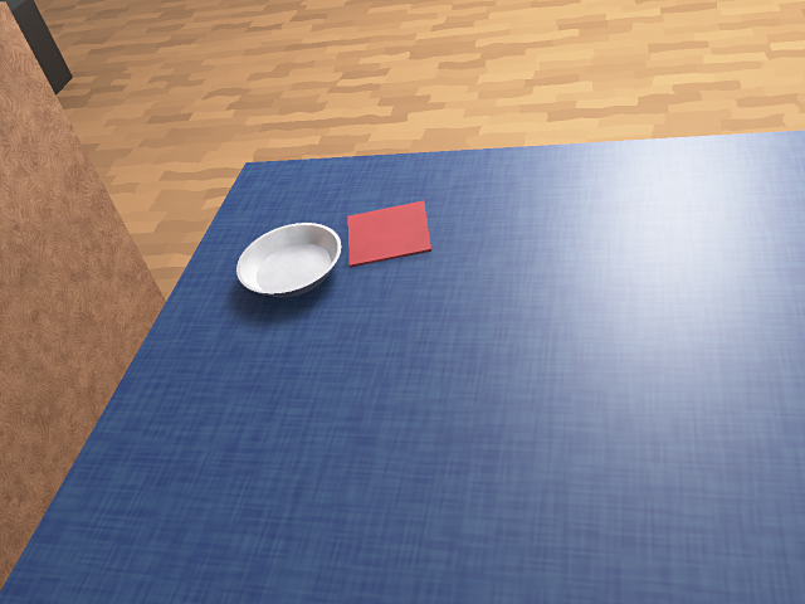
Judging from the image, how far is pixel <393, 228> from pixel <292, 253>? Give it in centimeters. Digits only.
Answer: 12.5
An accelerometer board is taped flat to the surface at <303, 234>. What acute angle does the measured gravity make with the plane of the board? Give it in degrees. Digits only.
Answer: 38
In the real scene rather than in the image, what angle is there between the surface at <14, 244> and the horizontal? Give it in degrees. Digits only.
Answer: 90
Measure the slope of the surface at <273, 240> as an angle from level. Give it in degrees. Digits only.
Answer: 53
